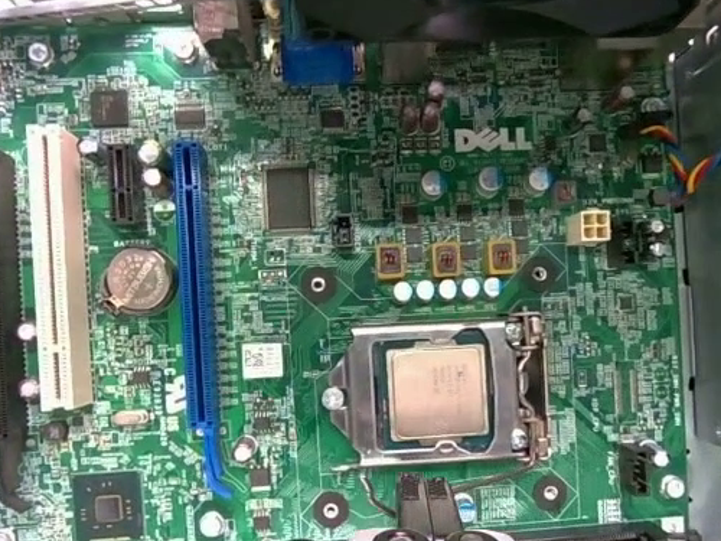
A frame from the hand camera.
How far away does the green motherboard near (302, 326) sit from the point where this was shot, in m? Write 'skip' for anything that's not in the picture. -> The photo places the green motherboard near (302, 326) at a depth of 0.190 m.
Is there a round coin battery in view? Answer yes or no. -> Yes.
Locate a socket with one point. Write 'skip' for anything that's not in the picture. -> (437, 391)
